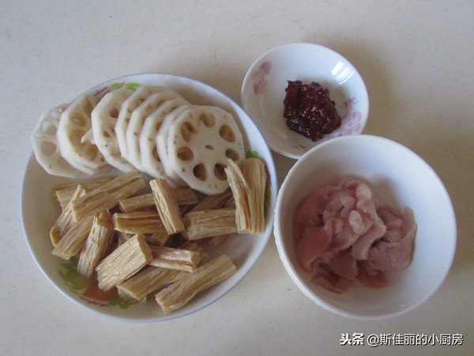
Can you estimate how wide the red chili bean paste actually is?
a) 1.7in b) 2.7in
a) 1.7in

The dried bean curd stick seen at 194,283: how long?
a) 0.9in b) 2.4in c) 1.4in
b) 2.4in

